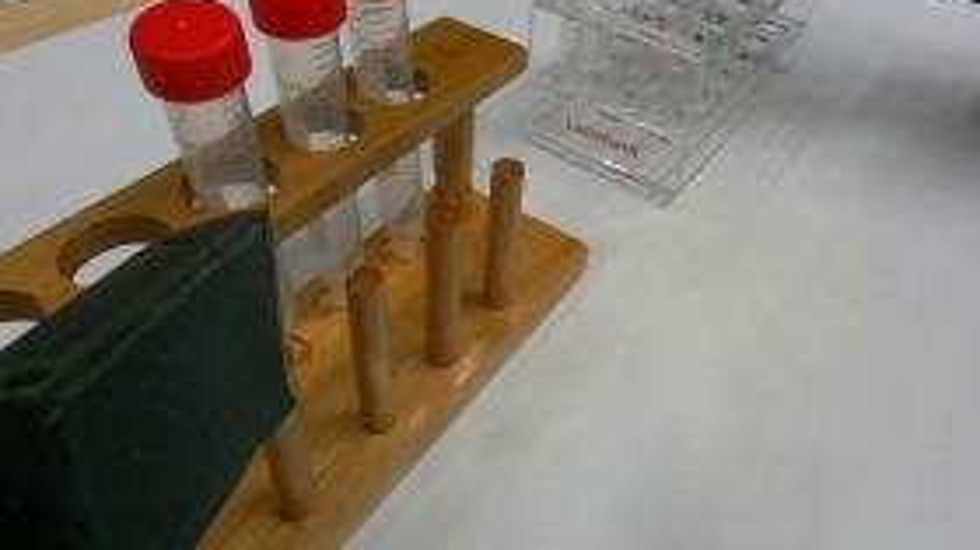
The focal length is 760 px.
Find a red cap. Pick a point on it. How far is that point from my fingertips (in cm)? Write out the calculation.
Where the fingertips would meet: pixel (638, 265), depth ~ 11.4 cm
Red cap: pixel (190, 50), depth ~ 14.2 cm
Ahead = object depth - fingertip depth = 14.2 - 11.4 = 2.8 cm
Right of the fingertips ~ -8.2 cm
Down from the fingertips ~ -3.8 cm
Straight-line distance = sqrt(ahead**2 + right**2 + down**2) = sqrt(2.8**2 + (-8.2)**2 + (-3.8)**2) = 9.5 cm
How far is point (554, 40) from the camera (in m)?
0.434
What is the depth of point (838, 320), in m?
0.289
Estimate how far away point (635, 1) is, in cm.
32.5
